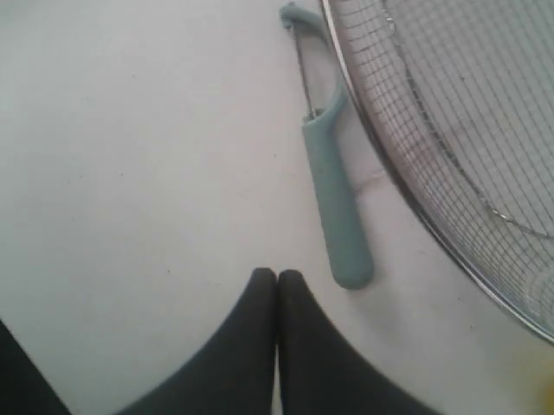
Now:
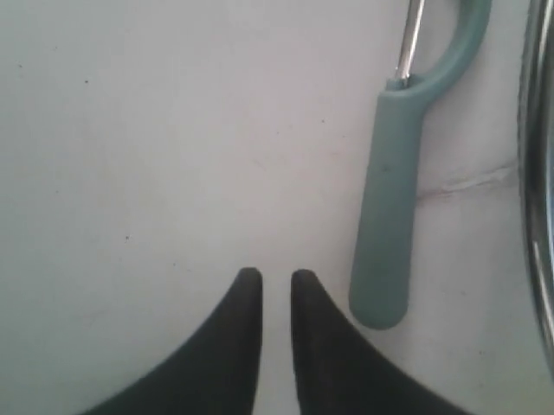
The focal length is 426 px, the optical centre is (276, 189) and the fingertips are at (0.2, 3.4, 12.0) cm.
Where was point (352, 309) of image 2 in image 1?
[337, 279]
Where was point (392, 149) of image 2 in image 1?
[318, 158]
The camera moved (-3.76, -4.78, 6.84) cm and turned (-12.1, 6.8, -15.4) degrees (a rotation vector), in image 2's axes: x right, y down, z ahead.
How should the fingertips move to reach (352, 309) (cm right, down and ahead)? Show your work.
In image 1: (337, 279)
Lens distortion: small
Without the rotation = (337, 279) rotated by (12.1, -6.8, 15.4) degrees = (272, 194)
Shift in y = 194 - 309 = -115 px
Pixels from centre = 194 - 189 = 5 px
Depth = (focal length · move down - pixels from centre · move ahead) / shift = (426 · (-4.78) - 5 · 6.84) / (-115) = (-2036.28 - 34.2) / (-115) = -2070.48 / (-115) = 18.0 cm
Right of the camera = (x - centre x) · depth / focal length = (352 - 276) · 18.0 / 426 = 3.2 cm
Down from the camera = (y - centre y) · depth / focal length = (309 - 189) · 18.0 / 426 = 5.1 cm
From the fingertips = (right, down, depth) - fingertips = (3.2, 5.1, 18.0) - (0.2, 3.4, 12.0) = (3.0, 1.7, 6.0) cm
Between the fingers? no
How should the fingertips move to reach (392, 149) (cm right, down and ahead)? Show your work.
In image 1: (318, 158)
Lens distortion: small
Without the rotation = (318, 158) rotated by (12.1, -6.8, 15.4) degrees = (288, 72)
Shift in x = 288 - 392 = -104 px
Pixels from centre = 288 - 276 = 12 px
Depth = (focal length · move right - pixels from centre · move ahead) / shift = (426 · (-3.76) - 12 · 6.84) / (-104) = (-1601.76 - 82.08) / (-104) = -1683.84 / (-104) = 16.2 cm
Right of the camera = (x - centre x) · depth / focal length = (392 - 276) · 16.2 / 426 = 4.4 cm
Down from the camera = (y - centre y) · depth / focal length = (149 - 189) · 16.2 / 426 = -1.5 cm
From the fingertips = (right, down, depth) - fingertips = (4.4, -1.5, 16.2) - (0.2, 3.4, 12.0) = (4.2, -4.9, 4.2) cm
Between the fingers? no
